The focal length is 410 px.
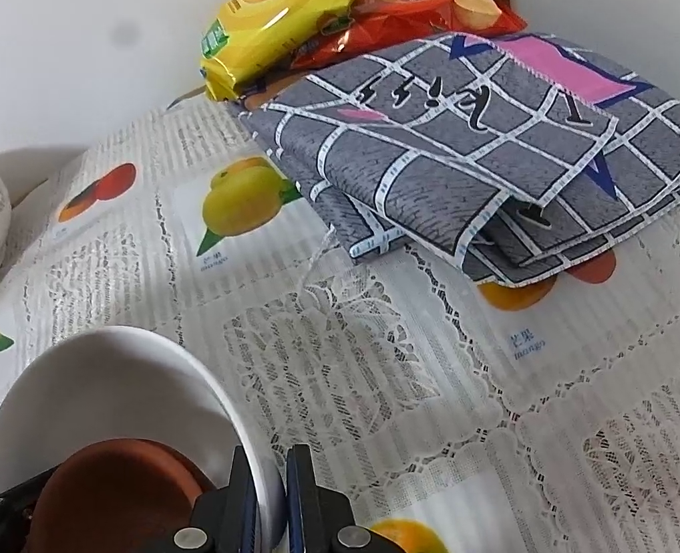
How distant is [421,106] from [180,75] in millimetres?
302

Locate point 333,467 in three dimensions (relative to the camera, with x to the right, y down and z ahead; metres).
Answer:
(-0.001, 0.074, 0.149)

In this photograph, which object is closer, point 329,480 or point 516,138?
point 329,480

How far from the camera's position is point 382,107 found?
225mm

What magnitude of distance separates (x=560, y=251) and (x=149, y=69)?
1.370 ft

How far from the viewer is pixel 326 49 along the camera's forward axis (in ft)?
1.03

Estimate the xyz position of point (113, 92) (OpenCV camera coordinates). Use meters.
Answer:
(-0.231, -0.214, 0.370)

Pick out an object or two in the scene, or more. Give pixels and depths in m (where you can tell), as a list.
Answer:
- folded grey checked cloth [496,164]: 0.186 m
- orange-red crisp packet [429,3]

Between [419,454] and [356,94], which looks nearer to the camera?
[419,454]

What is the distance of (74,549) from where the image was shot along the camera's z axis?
0.09 m

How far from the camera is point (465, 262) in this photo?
14.7 cm

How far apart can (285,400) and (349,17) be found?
0.30m

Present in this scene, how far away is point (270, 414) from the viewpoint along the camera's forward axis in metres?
0.17

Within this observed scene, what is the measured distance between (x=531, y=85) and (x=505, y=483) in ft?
0.74

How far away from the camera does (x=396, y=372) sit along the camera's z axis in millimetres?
169

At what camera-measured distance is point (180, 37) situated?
365 millimetres

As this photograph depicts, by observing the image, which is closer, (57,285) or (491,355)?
(491,355)

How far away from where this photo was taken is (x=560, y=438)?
0.450 feet
